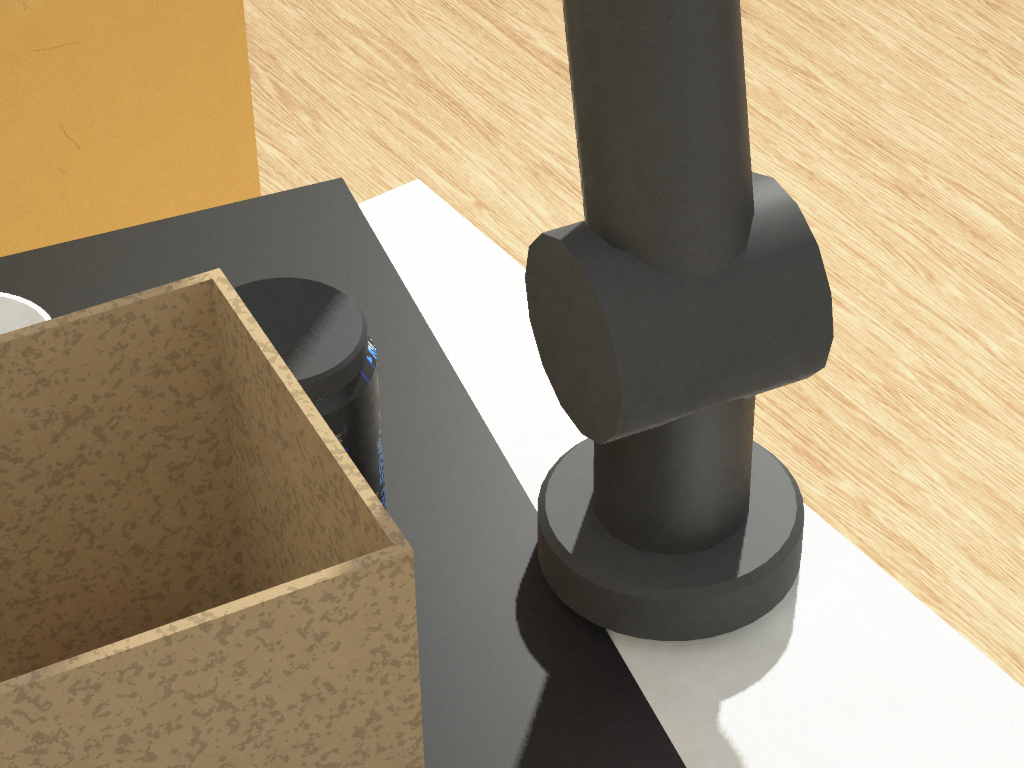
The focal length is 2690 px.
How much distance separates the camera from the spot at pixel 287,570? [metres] approx. 1.20 m
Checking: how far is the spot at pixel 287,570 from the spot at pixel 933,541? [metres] approx. 1.44 m
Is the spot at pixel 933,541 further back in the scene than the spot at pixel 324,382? yes
